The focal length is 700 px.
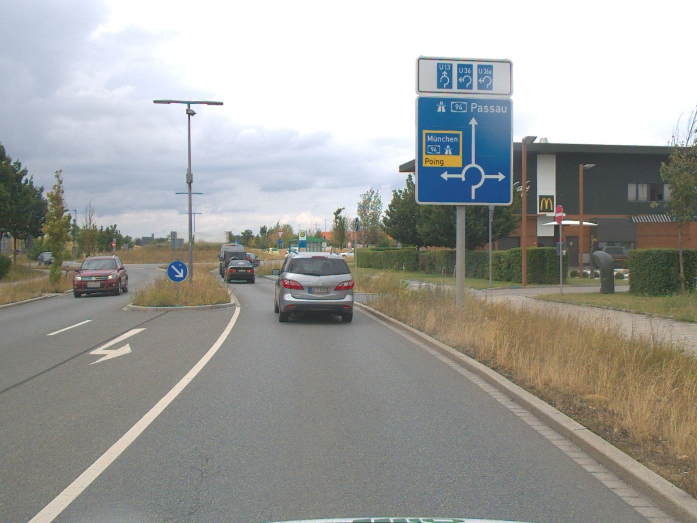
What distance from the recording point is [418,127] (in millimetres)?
17510

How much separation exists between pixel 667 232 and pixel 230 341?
5414 centimetres

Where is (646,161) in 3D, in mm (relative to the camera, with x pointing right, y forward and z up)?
(24965, 58038, 7972)

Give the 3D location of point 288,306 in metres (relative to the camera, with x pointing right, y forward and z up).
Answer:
(-1.32, 15.60, -0.94)

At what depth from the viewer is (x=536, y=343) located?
1025 centimetres

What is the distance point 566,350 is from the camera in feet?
31.9

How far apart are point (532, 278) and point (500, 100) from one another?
14.1 meters

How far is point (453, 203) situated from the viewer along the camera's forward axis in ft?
57.8

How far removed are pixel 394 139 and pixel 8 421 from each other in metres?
12.5

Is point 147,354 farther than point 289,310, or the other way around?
point 289,310

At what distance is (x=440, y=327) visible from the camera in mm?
13787

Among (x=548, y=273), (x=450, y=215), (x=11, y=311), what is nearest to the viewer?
(x=11, y=311)

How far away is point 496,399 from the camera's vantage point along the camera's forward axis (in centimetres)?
766

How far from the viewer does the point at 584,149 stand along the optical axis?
180ft

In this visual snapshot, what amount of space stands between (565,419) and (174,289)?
18.4 metres

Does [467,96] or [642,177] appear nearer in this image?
[467,96]

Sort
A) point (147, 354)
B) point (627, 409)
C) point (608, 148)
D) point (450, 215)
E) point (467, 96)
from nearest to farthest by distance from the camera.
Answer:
1. point (627, 409)
2. point (147, 354)
3. point (467, 96)
4. point (450, 215)
5. point (608, 148)

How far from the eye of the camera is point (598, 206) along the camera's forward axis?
5721 cm

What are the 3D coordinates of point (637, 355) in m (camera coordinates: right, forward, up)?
(3.91, 9.42, -1.21)

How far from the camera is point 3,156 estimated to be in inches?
2196

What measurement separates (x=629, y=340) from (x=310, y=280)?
724 centimetres

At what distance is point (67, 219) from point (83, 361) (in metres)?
30.3

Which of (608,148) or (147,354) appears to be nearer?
(147,354)
